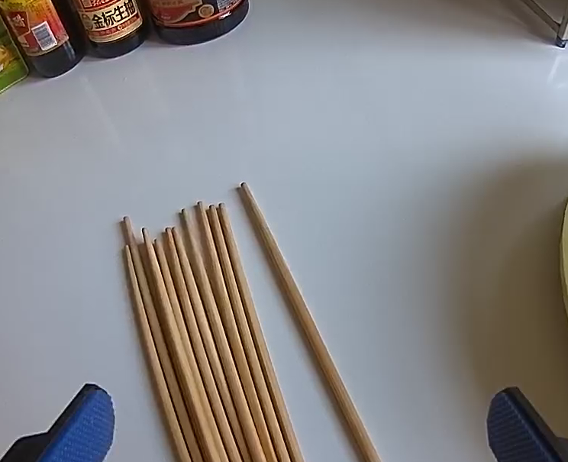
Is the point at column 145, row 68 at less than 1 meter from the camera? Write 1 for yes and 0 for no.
1

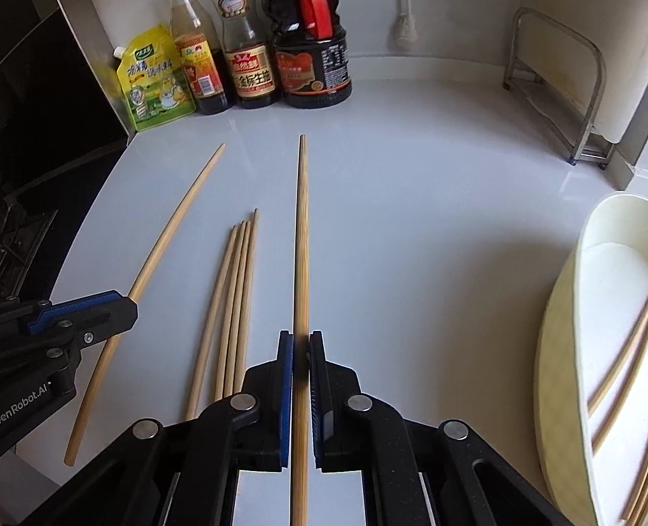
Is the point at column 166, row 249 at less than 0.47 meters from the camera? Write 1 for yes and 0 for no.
1

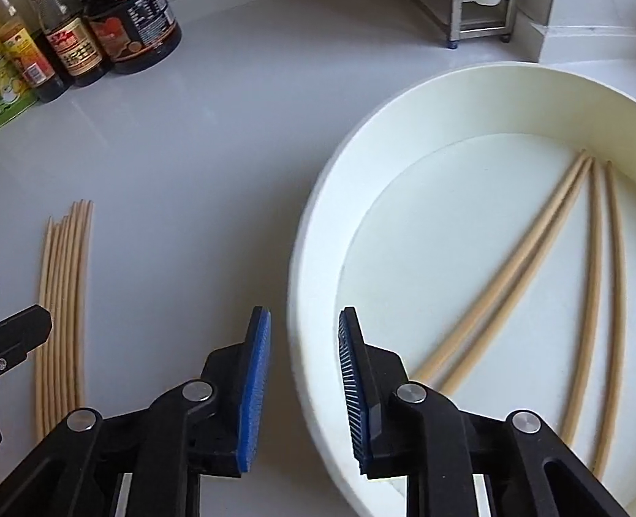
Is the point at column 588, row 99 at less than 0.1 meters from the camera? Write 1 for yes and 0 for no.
0

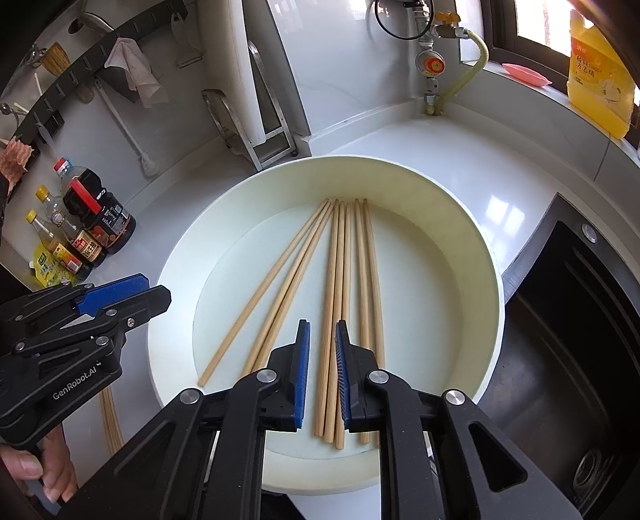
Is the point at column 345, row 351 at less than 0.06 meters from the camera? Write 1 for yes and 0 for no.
0

